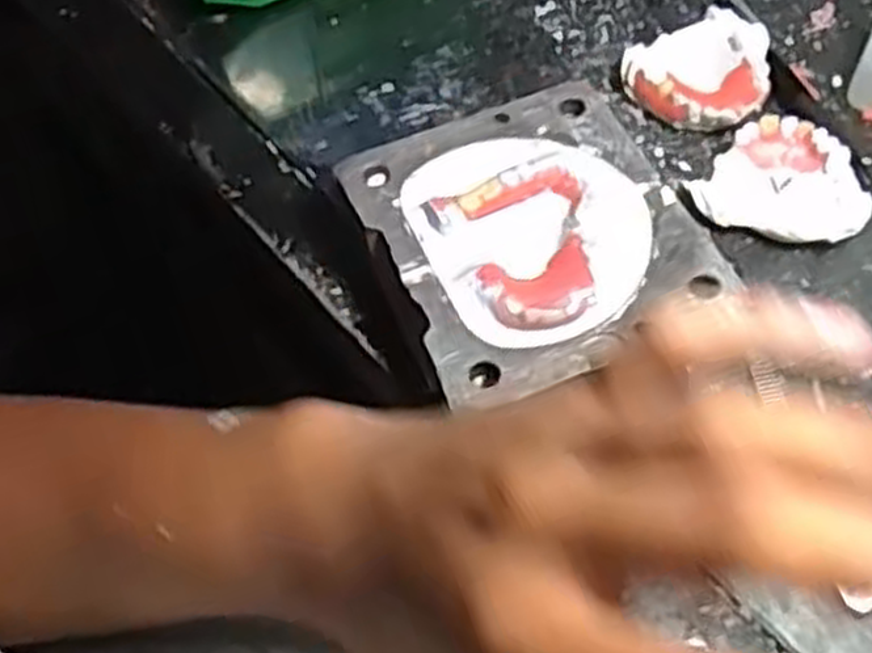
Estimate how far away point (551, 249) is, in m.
0.391
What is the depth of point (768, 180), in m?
0.423
